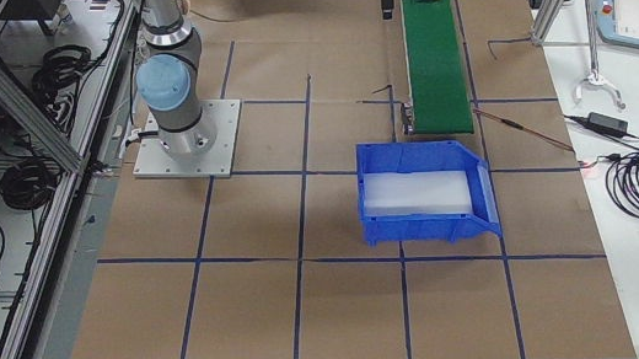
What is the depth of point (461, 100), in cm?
120.9
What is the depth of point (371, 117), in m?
1.264
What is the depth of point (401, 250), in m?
1.071
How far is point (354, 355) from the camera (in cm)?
95.5
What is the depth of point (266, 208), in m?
1.132
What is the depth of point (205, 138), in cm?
118.7
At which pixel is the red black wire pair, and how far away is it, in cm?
(509, 123), 125.3 cm
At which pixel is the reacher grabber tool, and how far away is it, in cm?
(594, 78), 142.0 cm
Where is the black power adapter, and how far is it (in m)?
(615, 126), 1.319 m
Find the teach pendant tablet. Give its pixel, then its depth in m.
(634, 17), 1.526 m
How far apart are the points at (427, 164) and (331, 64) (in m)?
0.475
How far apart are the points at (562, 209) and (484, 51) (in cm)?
56.2
